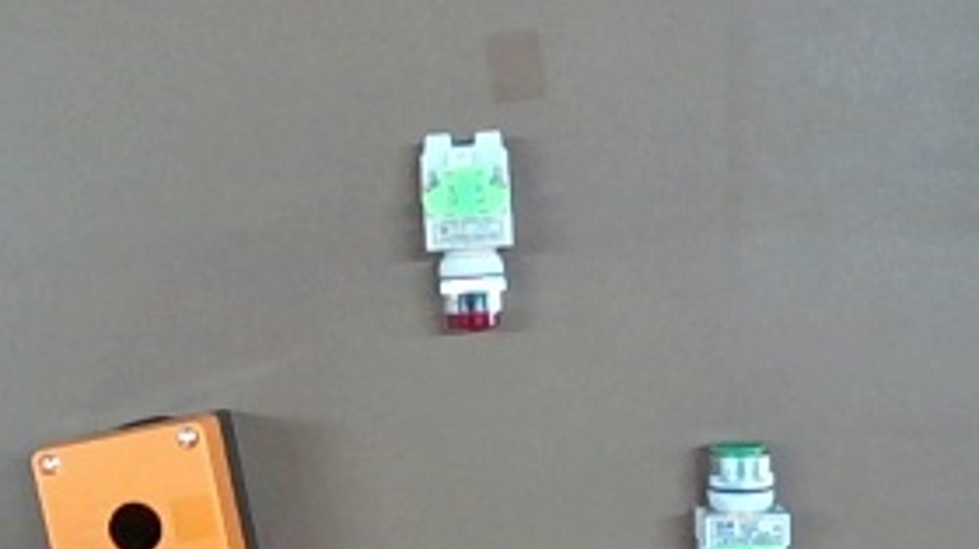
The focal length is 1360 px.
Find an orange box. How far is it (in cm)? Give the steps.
Position in the image: (148, 519)
Edges: (51, 542), (246, 503)
Apparent span = √((246 - 51)² + (542 - 503)²) = 199 px
Actual span ≈ 8.0 cm
Depth = focal length · actual span / apparent span = 1360 · 8.0 / 199 = 54.7 cm
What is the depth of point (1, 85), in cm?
58.8
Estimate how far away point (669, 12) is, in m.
0.585
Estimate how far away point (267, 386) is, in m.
0.602
